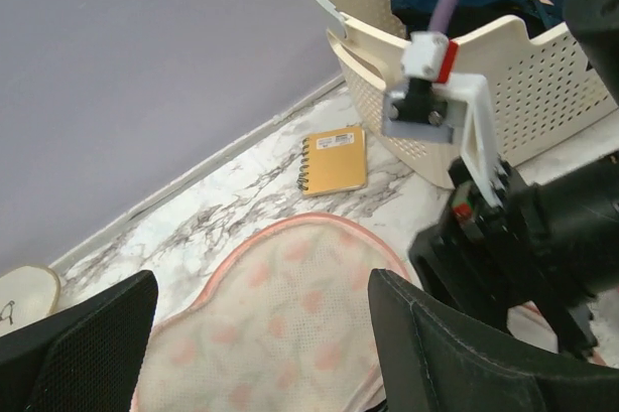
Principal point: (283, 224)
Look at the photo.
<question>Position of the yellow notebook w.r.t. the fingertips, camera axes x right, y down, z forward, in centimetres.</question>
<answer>[7.2, -9.0, 40.5]</answer>
